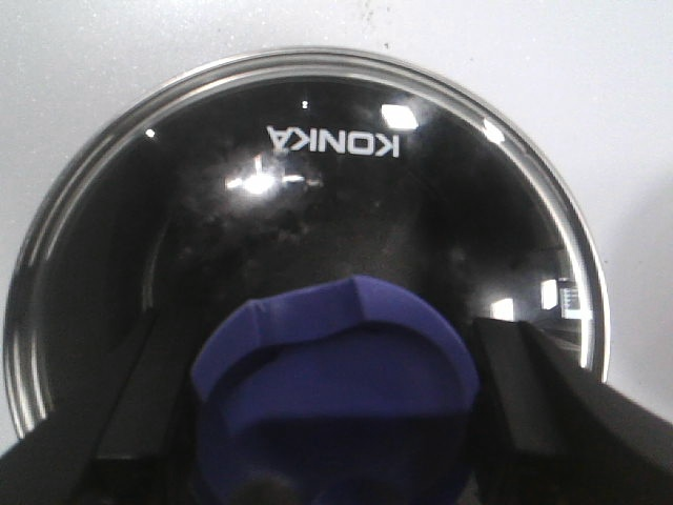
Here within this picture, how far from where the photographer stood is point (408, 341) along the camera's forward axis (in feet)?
0.315

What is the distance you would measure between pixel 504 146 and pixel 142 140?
10.2 cm

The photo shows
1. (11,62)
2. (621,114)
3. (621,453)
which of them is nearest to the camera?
(621,453)

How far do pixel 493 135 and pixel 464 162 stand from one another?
0.012m

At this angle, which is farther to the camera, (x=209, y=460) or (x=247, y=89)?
(x=247, y=89)

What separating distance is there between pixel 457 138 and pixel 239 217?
2.58 inches

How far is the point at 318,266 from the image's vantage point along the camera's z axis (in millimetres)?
141

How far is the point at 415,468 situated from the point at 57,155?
0.669ft

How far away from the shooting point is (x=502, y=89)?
240 mm

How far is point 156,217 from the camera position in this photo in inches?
5.62

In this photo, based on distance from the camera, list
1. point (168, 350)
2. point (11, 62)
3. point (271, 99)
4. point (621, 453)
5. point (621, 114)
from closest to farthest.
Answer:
point (621, 453)
point (168, 350)
point (271, 99)
point (11, 62)
point (621, 114)

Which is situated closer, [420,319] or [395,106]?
[420,319]

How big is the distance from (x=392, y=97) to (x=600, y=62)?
5.93 inches

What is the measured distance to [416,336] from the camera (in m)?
0.096

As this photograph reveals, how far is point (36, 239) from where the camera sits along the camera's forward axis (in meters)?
0.144

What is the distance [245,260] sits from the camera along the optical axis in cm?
14.1

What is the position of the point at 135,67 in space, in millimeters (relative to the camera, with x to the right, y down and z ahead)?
(-88, -70, 227)

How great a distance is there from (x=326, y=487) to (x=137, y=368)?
1.65 inches

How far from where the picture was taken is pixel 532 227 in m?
0.151

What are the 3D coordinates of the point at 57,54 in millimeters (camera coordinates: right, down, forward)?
(-121, -76, 225)

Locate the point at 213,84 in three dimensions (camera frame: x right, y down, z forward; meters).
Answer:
(-0.034, -0.040, 0.143)

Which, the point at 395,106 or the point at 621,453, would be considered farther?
the point at 395,106

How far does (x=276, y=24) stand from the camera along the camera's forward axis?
230mm
